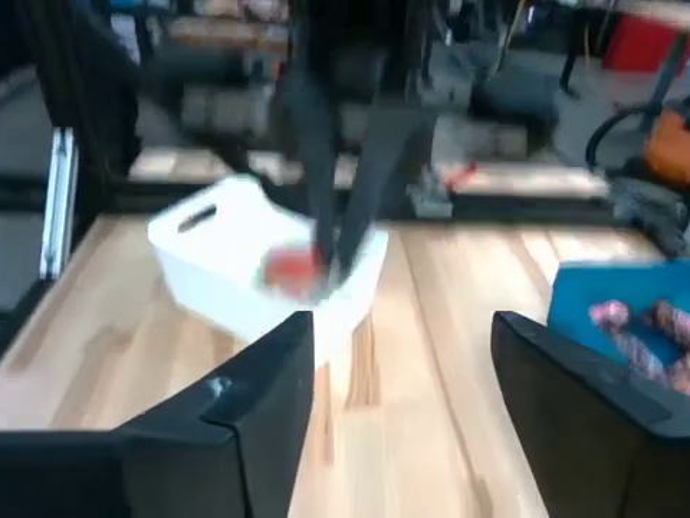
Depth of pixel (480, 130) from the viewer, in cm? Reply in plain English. 21.2 cm from the camera.
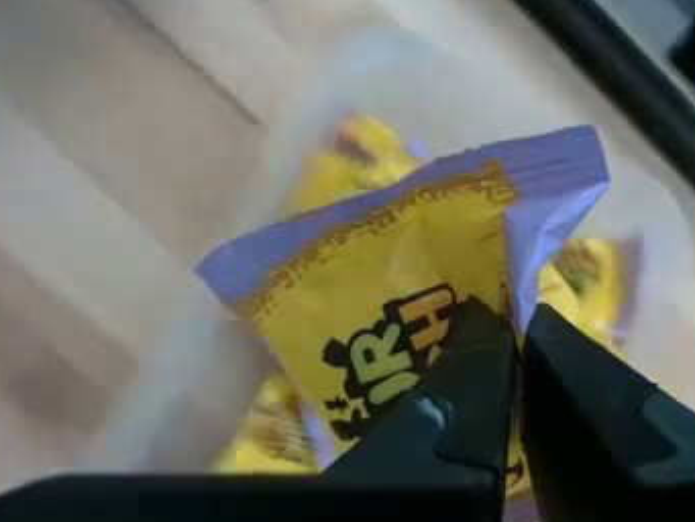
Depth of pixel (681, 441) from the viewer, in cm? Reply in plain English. 6.1 cm from the camera.
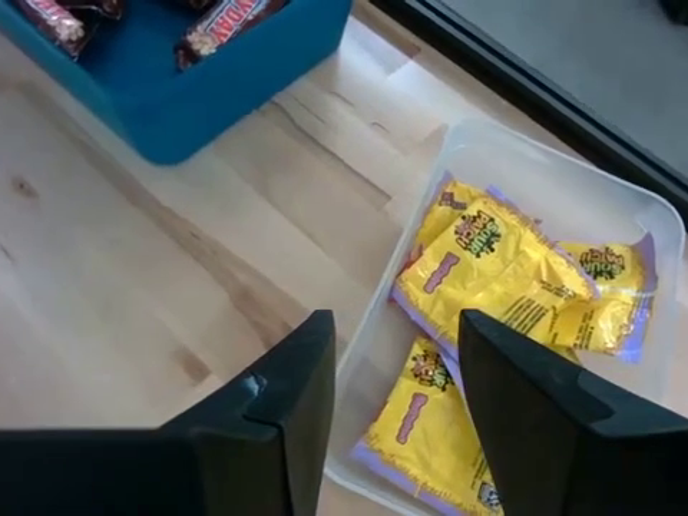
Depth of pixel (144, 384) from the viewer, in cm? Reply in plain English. 23.2 cm from the camera.
